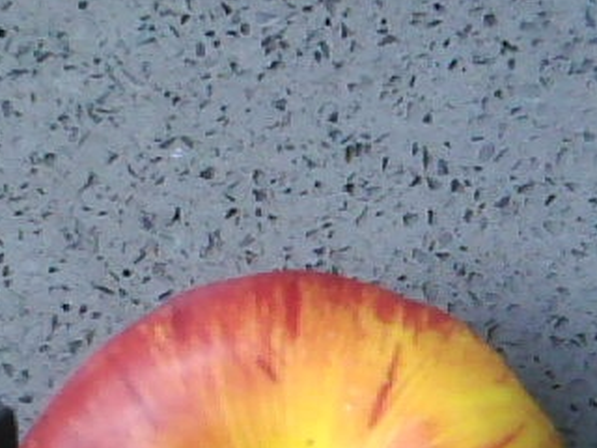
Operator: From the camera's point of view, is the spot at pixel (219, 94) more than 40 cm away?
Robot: No.
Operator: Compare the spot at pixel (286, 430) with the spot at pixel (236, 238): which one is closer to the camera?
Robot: The spot at pixel (286, 430).
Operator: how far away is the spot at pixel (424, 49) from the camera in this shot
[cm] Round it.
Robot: 17 cm.
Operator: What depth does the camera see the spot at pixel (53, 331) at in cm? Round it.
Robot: 16 cm.
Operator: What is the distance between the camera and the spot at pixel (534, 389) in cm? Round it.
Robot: 16 cm.
